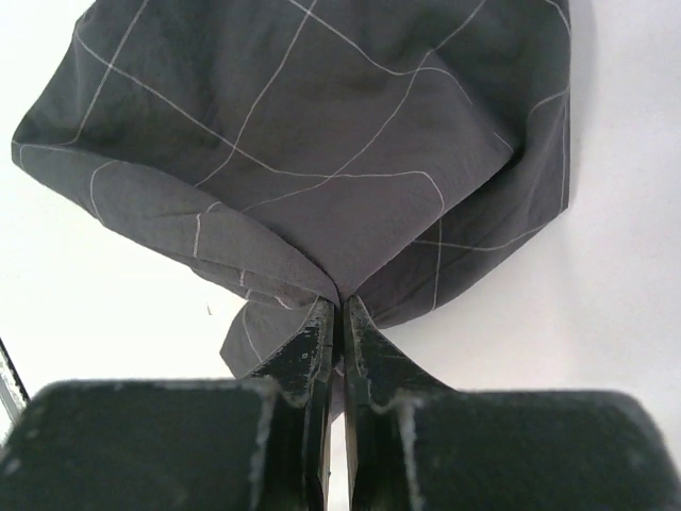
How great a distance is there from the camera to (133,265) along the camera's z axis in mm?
319

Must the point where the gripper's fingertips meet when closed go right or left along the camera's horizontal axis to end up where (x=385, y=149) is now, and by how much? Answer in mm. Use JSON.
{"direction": "right", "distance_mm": 28}

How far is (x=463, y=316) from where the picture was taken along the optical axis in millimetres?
316

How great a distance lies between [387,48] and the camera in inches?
10.16

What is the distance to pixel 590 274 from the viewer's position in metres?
0.307

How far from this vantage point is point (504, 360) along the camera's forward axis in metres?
0.322

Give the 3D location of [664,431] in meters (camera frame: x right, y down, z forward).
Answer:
(0.256, 0.140, 0.328)

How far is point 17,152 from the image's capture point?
10.06 inches

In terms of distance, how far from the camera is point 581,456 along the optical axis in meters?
0.030

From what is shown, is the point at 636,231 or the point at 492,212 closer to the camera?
the point at 492,212

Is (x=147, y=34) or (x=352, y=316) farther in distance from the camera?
(x=147, y=34)

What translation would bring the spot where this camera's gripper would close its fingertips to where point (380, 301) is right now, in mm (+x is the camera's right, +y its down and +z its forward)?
(27, 15, 133)

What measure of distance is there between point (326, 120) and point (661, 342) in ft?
0.991

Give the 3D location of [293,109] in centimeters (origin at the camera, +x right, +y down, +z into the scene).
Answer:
(-3.3, -9.6, 27.2)

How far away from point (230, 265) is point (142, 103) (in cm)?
15.4

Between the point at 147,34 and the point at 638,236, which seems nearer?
the point at 147,34

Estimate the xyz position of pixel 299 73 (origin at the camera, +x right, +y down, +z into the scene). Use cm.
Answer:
(-2.8, -11.6, 26.5)

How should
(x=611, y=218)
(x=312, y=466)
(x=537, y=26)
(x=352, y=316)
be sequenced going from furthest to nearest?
(x=611, y=218)
(x=537, y=26)
(x=352, y=316)
(x=312, y=466)

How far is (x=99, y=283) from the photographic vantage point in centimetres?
32.3

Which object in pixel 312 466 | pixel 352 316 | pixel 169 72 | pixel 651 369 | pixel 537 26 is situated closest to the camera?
pixel 312 466

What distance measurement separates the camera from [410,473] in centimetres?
3.0

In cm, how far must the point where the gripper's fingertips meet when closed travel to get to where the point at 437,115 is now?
15.3

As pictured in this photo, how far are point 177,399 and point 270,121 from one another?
26.4 centimetres

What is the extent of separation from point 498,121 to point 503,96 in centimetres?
1.6

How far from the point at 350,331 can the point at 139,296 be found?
0.890ft

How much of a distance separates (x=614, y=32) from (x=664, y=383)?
264 millimetres

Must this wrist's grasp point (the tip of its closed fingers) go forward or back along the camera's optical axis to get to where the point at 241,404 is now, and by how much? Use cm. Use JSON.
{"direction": "back", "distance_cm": 11.7}
